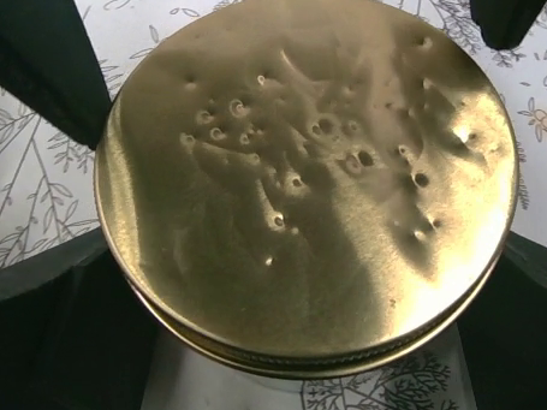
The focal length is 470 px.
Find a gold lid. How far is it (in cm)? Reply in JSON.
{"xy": [307, 165], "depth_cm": 8.7}
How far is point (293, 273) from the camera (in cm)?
7.7
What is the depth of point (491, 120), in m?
0.091
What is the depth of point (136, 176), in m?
0.087
